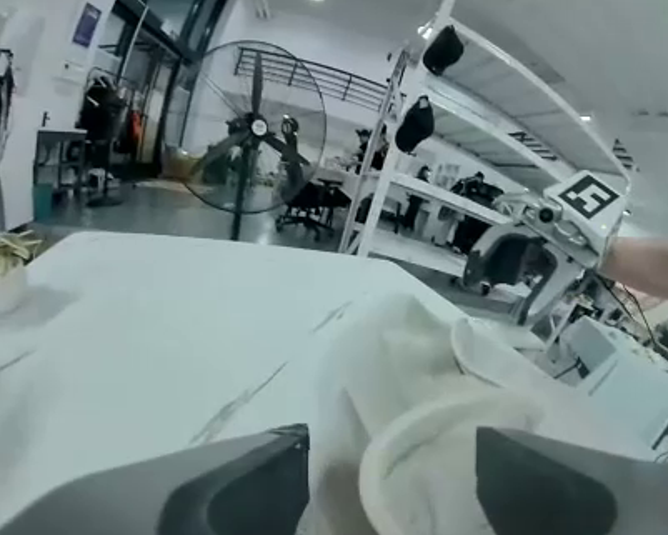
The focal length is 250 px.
From this vantage point, how far off is the spot at (483, 89)? No need to be exact. Reply in plain English.
=> From the lens, the spot at (483, 89) is about 55in away.
I'd like the distance from the camera to the spot at (448, 117). No need to be exact. Reply in plain English.
=> The distance from the camera to the spot at (448, 117) is 46in.
How far off is the spot at (383, 279) from whoever took this picture? No need to be exact. Reply in plain English.
=> Looking through the camera, the spot at (383, 279) is about 20in away.
If you measured from the camera, would the spot at (257, 112) or the spot at (280, 269) be closer? Reply in plain English.
=> Checking the spot at (257, 112) against the spot at (280, 269), the one with less depth is the spot at (280, 269).
Distance of the spot at (598, 144) from the lens? No need to be exact. Reply in plain English.
=> From the viewpoint of this photo, the spot at (598, 144) is 43in away.
